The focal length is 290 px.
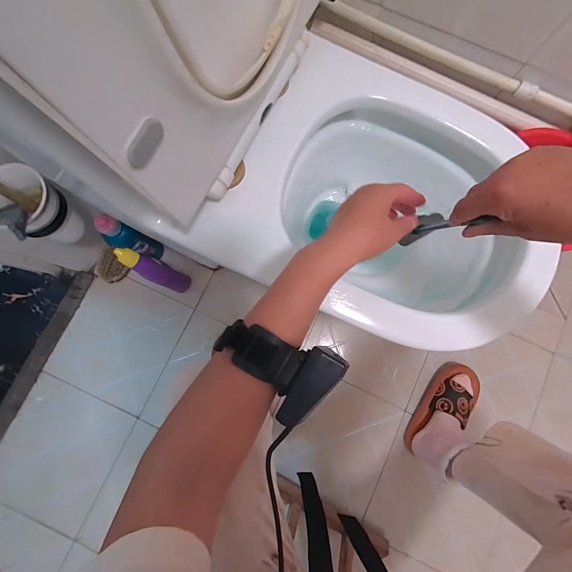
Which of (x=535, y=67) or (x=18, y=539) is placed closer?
(x=535, y=67)

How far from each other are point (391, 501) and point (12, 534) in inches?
34.90

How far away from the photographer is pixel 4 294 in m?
0.689

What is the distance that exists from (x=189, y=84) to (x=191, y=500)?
29.5cm

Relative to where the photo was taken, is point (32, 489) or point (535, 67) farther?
point (32, 489)

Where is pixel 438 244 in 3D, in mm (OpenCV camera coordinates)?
(277, -75, 533)

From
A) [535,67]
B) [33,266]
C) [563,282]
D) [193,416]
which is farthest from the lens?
[563,282]

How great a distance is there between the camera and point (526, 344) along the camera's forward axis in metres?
0.761

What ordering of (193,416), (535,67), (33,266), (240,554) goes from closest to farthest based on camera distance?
(193,416) < (240,554) < (535,67) < (33,266)

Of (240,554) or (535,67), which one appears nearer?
(240,554)

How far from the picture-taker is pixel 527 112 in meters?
0.615

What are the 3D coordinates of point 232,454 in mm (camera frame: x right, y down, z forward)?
(-42, 134, 234)

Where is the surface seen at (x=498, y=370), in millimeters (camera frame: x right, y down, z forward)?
(541, 215, 748)

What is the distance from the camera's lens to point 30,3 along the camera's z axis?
0.134m

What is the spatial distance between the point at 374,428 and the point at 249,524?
0.534 meters

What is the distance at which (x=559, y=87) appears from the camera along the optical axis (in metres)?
0.567

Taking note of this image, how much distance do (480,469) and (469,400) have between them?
8.64 inches

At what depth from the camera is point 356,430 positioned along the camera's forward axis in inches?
29.20

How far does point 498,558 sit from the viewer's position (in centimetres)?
67.1

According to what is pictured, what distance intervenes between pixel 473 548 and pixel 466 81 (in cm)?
104.6

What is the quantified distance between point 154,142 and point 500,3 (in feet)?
2.222

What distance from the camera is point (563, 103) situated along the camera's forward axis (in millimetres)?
581

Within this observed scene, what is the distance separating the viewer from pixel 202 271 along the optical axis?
0.765 metres
